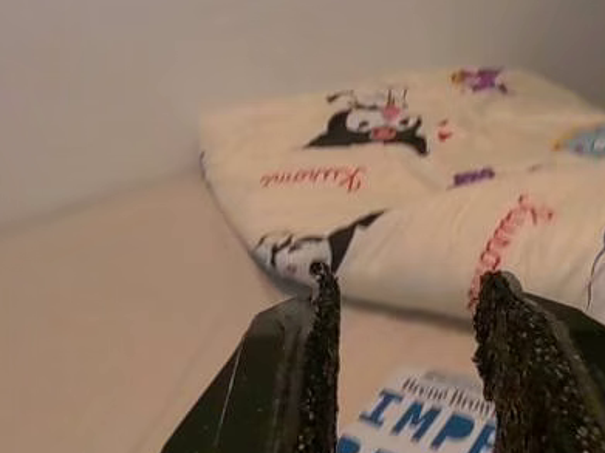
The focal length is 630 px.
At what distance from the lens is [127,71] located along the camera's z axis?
3.145 feet

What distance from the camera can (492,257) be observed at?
57.8 centimetres

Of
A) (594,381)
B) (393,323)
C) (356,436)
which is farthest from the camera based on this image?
(393,323)

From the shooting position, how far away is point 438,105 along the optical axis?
100.5 centimetres

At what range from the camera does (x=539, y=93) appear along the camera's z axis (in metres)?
1.024

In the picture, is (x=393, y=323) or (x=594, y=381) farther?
(x=393, y=323)

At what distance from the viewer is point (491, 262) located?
1.894 feet

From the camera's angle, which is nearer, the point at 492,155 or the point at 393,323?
the point at 393,323

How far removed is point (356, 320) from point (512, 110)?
495 millimetres

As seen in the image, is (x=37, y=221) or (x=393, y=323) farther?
(x=37, y=221)

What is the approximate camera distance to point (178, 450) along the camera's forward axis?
67 millimetres

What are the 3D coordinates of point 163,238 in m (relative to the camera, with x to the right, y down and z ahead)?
(-0.187, 0.018, 0.874)

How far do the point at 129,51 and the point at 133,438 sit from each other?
0.591 meters

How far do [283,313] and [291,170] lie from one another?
81.2cm

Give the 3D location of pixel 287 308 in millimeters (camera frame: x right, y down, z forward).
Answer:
(-2, 11, 86)

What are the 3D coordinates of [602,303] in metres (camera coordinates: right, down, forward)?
(0.256, 0.066, 0.519)

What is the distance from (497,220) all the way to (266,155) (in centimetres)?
42.6

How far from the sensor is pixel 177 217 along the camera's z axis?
919 mm

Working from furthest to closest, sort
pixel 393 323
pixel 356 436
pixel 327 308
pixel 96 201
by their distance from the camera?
pixel 96 201, pixel 393 323, pixel 356 436, pixel 327 308

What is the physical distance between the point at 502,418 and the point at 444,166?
30.67 inches

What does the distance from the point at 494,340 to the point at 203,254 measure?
744 mm

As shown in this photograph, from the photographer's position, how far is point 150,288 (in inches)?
30.76

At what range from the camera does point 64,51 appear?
92.1cm
